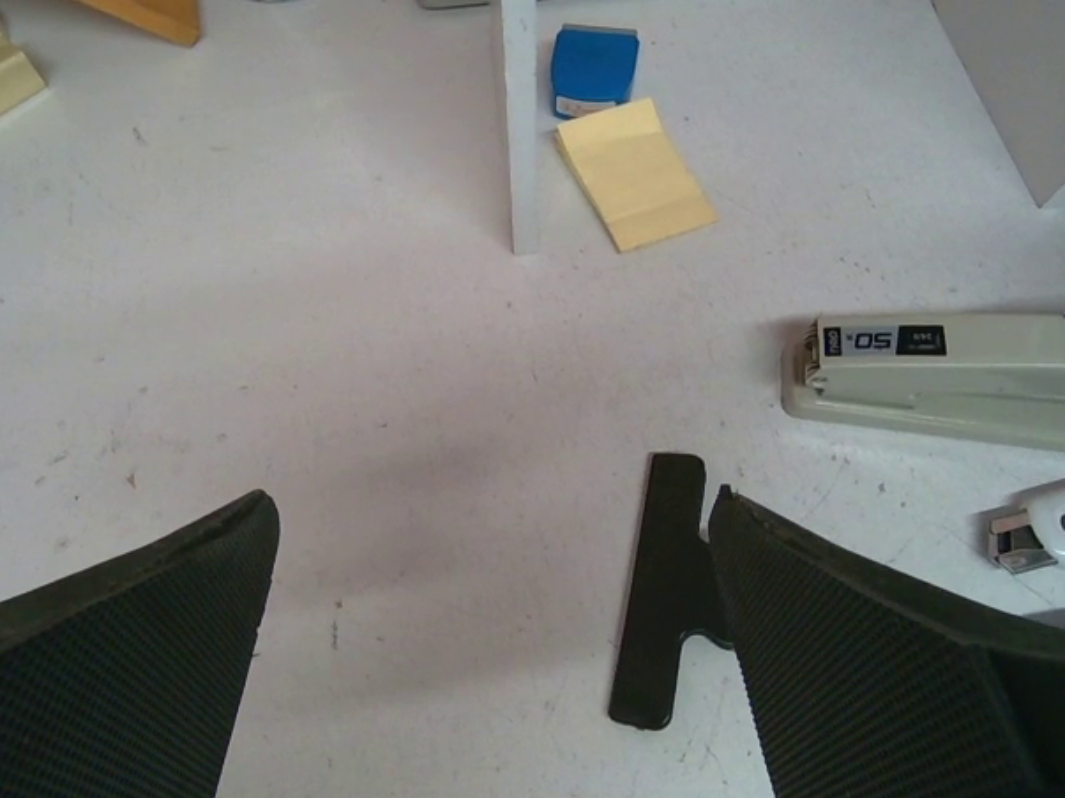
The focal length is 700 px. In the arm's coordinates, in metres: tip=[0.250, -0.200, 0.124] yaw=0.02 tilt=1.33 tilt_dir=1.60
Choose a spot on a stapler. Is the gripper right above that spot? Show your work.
Stapler: pixel (981, 378)
Spot straight below the gripper: (506, 612)
Offset right in the image ≈ 0.169 m
Offset up in the image ≈ 0.071 m
Image right, in the arm's axes = (cos(yaw), sin(yaw)) = (cos(0.02), sin(0.02)) = (1.000, 0.020)
Image up, in the arm's axes = (-sin(yaw), cos(yaw)) = (-0.020, 1.000)
Move = offset right · image right + offset up · image up = 0.169 · (1.000, 0.020) + 0.071 · (-0.020, 1.000) = (0.168, 0.074) m
Goal = tip + move = (0.250, -0.200) + (0.168, 0.074) = (0.418, -0.126) m
Length of the move = √(0.168² + 0.074²) = 0.184 m
Lined up (within 0.02 m)? 0.184 ≥ 0.02, so no
